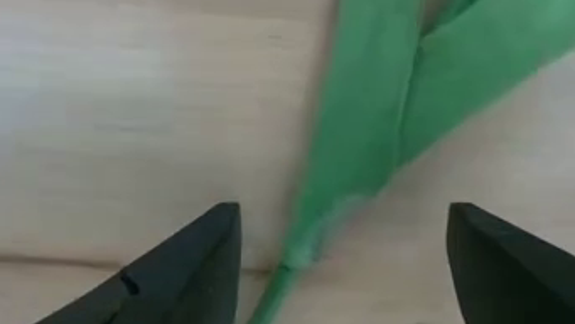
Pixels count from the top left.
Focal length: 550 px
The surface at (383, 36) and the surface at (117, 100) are 2 inches apart.
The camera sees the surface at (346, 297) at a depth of 5 inches.
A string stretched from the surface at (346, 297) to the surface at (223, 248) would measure 2 inches.
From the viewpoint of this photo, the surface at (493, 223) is 4 inches away.
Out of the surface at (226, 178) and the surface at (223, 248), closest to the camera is the surface at (223, 248).
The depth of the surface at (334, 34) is 4 inches.
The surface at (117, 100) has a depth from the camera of 4 inches.
